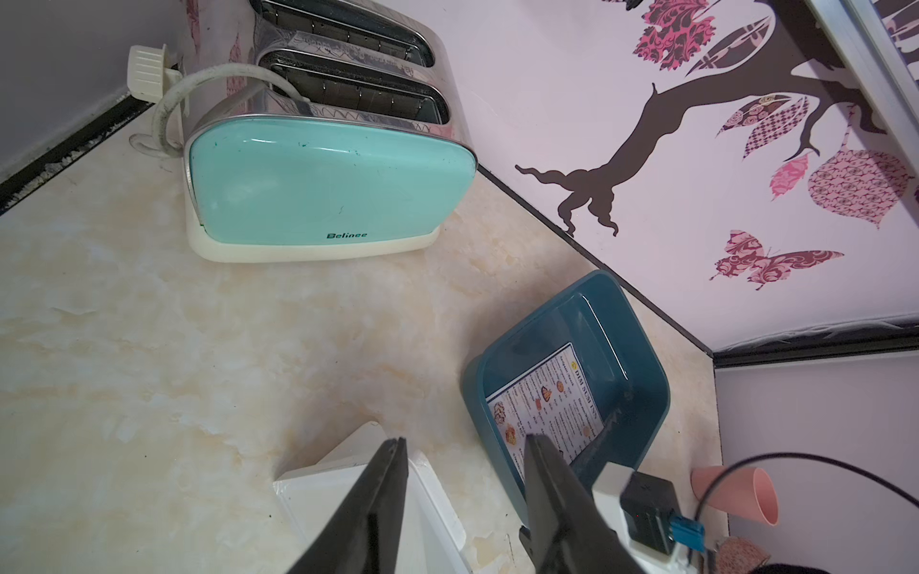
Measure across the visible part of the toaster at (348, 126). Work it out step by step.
True span ~ 21.8 cm
Edge pixels: (181, 132), (465, 122)
Apparent span = sqrt((465 - 181)**2 + (132 - 122)**2) = 284 px
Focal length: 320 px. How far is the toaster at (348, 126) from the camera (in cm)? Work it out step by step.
Distance from the camera = focal length * true span / apparent span = 320 * 21.8 / 284 = 24.6 cm
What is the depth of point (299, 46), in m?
0.231
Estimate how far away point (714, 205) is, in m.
0.554
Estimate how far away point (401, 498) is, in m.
0.091
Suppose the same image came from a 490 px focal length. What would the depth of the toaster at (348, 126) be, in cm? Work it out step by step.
Distance from the camera = focal length * true span / apparent span = 490 * 21.8 / 284 = 37.6 cm
